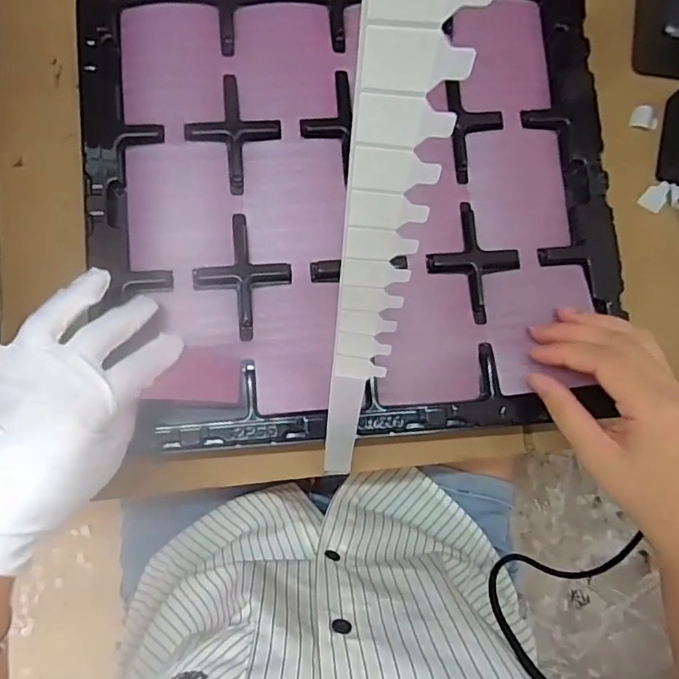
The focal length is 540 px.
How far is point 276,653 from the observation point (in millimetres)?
284

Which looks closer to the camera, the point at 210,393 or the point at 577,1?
the point at 210,393

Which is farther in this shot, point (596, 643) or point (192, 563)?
point (596, 643)

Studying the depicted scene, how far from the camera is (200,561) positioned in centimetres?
45.2

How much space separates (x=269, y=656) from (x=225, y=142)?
0.331 meters

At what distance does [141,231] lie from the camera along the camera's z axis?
376 mm

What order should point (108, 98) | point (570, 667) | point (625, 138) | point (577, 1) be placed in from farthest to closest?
1. point (570, 667)
2. point (625, 138)
3. point (577, 1)
4. point (108, 98)

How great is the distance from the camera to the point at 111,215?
0.372m

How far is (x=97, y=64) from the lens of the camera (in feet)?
1.252

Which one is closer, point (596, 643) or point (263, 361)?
point (263, 361)

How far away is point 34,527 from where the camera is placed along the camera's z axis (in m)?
0.276

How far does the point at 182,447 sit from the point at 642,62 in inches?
18.86

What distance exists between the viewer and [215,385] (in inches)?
13.93

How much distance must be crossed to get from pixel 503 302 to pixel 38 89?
0.392 meters

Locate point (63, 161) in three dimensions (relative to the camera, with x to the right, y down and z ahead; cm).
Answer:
(-21.9, -14.0, 42.5)

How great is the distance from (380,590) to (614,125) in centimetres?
42.4

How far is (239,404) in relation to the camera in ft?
1.165

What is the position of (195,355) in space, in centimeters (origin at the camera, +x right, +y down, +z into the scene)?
(-9.7, 1.1, 35.6)

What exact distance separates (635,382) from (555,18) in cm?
28.8

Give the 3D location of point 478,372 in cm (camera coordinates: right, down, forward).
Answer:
(9.6, 2.3, 37.7)

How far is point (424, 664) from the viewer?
10.98 inches

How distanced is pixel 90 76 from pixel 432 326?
297 millimetres

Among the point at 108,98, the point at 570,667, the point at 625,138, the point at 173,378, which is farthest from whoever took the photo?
the point at 570,667
